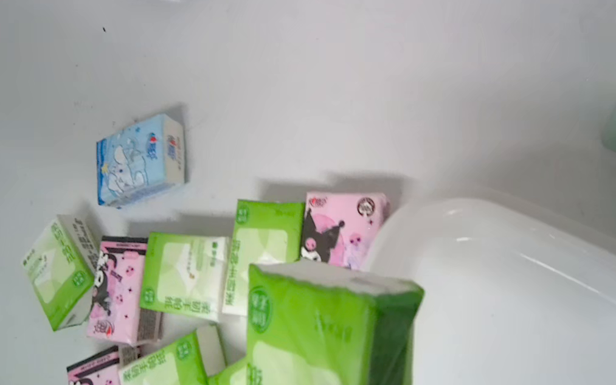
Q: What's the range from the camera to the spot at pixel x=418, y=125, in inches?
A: 10.3 inches
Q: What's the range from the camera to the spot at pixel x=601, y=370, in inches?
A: 7.8 inches
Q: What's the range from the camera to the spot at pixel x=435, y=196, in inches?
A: 9.8 inches
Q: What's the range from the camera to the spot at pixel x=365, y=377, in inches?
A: 3.4 inches
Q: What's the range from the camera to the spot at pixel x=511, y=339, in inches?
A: 8.6 inches
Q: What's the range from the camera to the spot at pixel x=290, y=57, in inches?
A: 12.4 inches
